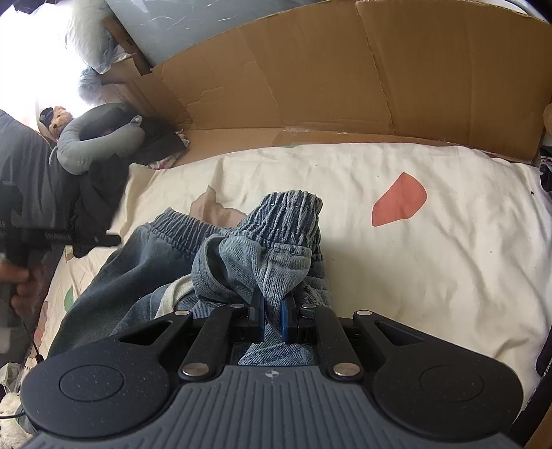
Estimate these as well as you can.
- how much deeper in the frame is the grey neck pillow near (100, 138) than the sheet stand cardboard walls near (345, 79)
A rough figure will do. Reply in plain English.
- The grey neck pillow near (100, 138) is farther by 20 centimetres.
- Compute the depth of the cream bed sheet near (431, 269) in camera coordinates. A rough figure will do. Reply in plain English.
- It's about 21 centimetres away.
- From the sheet stand cardboard walls near (345, 79), how far is the grey neck pillow near (100, 138)? A rough figure will do. Reply in plain English.
- It's about 57 centimetres.
- Given the spot at (368, 318) and the spot at (102, 125), return the one farther from the camera. Reply in plain English.
- The spot at (102, 125).
- How much distance lies between the cream bed sheet near (431, 269) and the spot at (102, 125), point to point? A rough figure will do. Reply in plain English.
- About 85 centimetres, straight-line.
